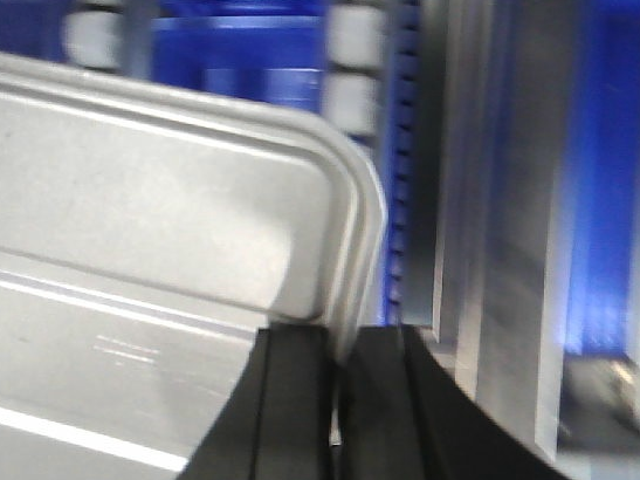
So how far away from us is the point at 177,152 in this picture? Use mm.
Estimated at 126 millimetres.

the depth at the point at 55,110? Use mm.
Around 130 millimetres.

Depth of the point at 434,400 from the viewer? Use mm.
Its depth is about 86 millimetres.

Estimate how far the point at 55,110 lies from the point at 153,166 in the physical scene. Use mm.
It comes to 26 millimetres.

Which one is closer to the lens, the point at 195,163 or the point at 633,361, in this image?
The closer one is the point at 195,163.

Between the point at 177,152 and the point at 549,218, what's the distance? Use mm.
Best guess: 204 millimetres.

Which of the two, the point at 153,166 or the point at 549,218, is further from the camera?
The point at 549,218 sits farther back.

